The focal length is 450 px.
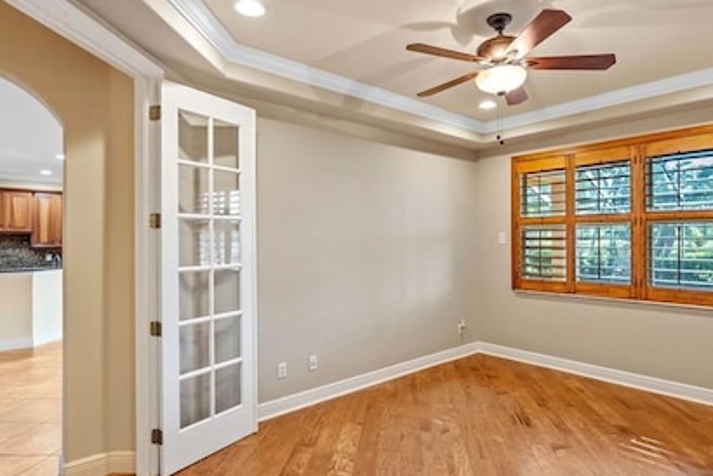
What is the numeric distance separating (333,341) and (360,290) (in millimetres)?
526

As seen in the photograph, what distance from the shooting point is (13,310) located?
621cm

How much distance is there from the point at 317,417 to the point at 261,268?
1239mm

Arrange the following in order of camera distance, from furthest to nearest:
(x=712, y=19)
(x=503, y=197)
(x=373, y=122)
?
(x=503, y=197) → (x=373, y=122) → (x=712, y=19)

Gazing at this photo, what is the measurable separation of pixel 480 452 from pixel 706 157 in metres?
3.01

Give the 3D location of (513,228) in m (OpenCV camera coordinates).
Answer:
(1.78, -0.10, 4.86)

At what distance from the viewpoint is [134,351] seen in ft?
9.23

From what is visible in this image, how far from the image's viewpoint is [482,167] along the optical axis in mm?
5202

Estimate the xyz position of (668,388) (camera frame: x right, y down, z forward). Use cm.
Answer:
(271, 131, 365)

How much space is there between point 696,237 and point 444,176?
241cm

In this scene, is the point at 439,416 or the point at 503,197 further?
the point at 503,197

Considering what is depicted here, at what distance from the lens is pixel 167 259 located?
2773 millimetres

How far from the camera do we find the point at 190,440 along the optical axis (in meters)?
2.83

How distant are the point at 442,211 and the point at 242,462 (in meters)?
3.14

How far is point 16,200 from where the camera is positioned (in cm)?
857

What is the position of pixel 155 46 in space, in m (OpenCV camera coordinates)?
(-1.12, -1.08, 2.64)

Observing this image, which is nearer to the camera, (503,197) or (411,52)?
(411,52)

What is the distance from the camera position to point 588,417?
326 centimetres

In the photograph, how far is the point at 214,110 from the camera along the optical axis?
3052 millimetres

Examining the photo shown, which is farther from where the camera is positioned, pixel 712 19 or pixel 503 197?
pixel 503 197

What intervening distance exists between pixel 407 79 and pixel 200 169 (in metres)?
1.75

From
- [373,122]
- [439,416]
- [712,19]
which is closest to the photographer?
[712,19]

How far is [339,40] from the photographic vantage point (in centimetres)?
296
